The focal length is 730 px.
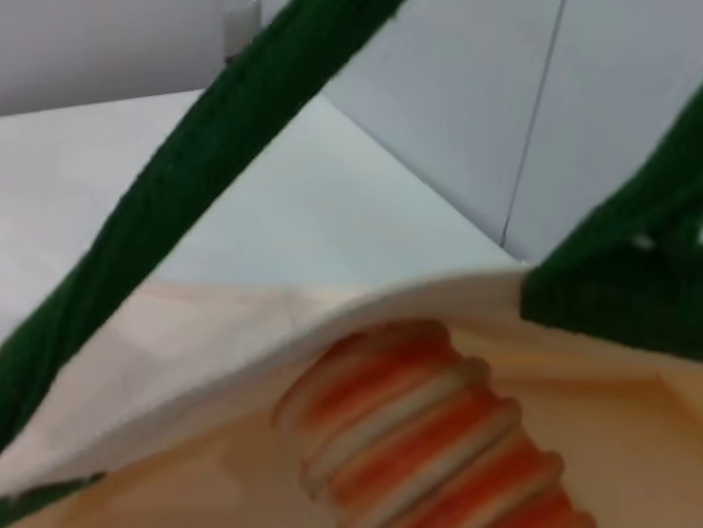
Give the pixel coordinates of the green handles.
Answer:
(192, 178)

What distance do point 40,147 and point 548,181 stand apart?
0.416m

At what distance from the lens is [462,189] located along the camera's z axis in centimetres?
55.9

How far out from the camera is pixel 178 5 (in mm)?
748

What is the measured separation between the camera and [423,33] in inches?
21.70

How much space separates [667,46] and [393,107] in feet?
0.881

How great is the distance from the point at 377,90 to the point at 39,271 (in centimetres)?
31.4

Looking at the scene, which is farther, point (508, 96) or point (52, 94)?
point (52, 94)

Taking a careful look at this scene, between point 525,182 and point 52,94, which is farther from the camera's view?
point 52,94

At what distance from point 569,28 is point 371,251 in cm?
19.3

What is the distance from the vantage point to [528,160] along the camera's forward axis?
485mm

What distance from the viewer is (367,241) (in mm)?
533

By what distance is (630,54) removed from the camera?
1.326 ft

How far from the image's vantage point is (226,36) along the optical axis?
2.641 ft

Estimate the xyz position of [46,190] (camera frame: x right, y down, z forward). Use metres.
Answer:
(-0.233, -0.056, 0.564)

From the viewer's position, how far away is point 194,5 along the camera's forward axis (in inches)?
29.90

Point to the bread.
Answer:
[433,449]

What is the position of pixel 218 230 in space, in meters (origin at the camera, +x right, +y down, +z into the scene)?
(-0.096, -0.024, 0.524)

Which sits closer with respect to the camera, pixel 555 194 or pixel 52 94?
pixel 555 194
